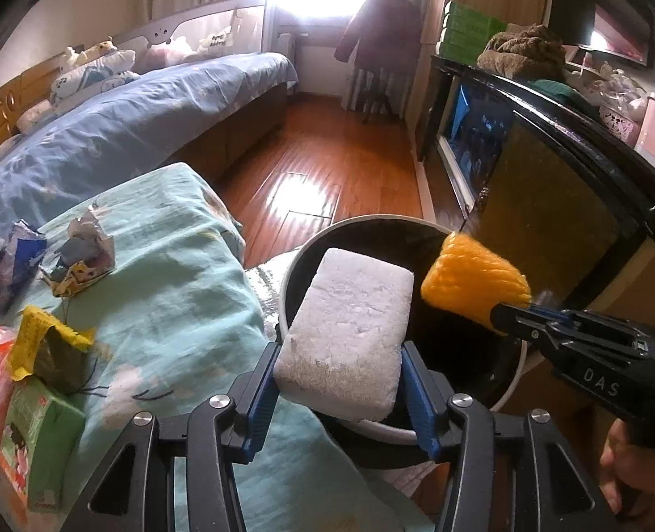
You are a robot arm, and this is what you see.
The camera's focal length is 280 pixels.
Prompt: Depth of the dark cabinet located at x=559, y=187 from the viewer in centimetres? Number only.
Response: 27.9

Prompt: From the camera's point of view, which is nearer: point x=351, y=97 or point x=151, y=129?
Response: point x=151, y=129

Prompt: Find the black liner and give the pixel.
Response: x=367, y=227

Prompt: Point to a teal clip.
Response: Not found.

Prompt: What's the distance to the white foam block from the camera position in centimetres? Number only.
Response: 11.4

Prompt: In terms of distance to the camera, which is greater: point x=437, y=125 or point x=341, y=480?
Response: point x=437, y=125

